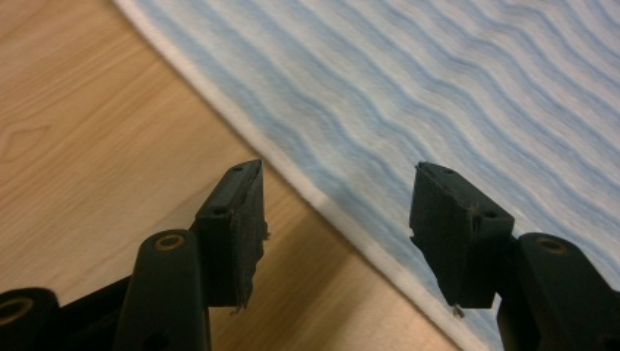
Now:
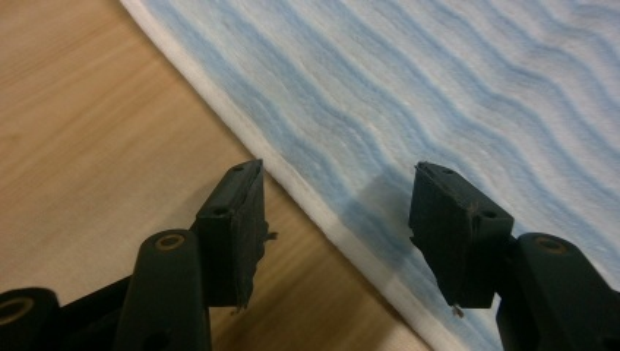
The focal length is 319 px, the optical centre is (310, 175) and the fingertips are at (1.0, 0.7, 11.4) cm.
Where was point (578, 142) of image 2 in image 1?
[506, 117]
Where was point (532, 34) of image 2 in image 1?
[468, 30]
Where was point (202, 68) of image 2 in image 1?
[196, 66]
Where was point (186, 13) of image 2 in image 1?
[181, 23]
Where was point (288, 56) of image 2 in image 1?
[266, 54]
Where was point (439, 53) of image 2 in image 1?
[391, 48]
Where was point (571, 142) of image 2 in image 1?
[499, 117]
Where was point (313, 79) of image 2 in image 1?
[288, 73]
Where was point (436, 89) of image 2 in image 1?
[388, 77]
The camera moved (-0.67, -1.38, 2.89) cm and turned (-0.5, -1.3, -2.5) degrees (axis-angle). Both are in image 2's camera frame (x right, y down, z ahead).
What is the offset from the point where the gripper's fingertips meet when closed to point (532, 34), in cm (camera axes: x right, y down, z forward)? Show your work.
In image 1: (468, 30)
Lens distortion: small
Corrected for the turn = (468, 30) rotated by (0.5, 1.3, 2.5) degrees = (484, 32)
Shift in x = 484 - 532 = -48 px
Pixels from centre = 484 - 310 = 174 px
Depth = (focal length * move right - pixels from centre * move ahead) / shift = (319 * (-0.67) - 174 * 2.89) / (-48) = (-213.73 - 502.86) / (-48) = -716.59 / (-48) = 14.9 cm
Right of the camera: about 10.5 cm
Down from the camera: about -6.7 cm
From the fingertips = (right, down, depth) - fingertips = (10.5, -6.7, 14.9) - (1.0, 0.7, 11.4) = (9.5, -7.4, 3.5) cm
Is that point where the fingertips would close? no
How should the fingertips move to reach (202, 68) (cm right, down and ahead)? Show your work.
In image 1: (196, 66)
Lens distortion: small
Corrected for the turn = (196, 66) rotated by (0.5, 1.3, 2.5) degrees = (209, 59)
Shift in y = 59 - 68 = -9 px, too small to triangulate
Depth by eye: about 12.5 cm
Right of the camera = (x - centre x) * depth / focal length = (202 - 310) * 12.5 / 319 = -4.2 cm
Down from the camera = (y - centre y) * depth / focal length = (68 - 175) * 12.5 / 319 = -4.2 cm
From the fingertips = (right, down, depth) - fingertips = (-4.2, -4.2, 12.5) - (1.0, 0.7, 11.4) = (-5.2, -4.9, 1.1) cm
Is that point where the fingertips would close? no
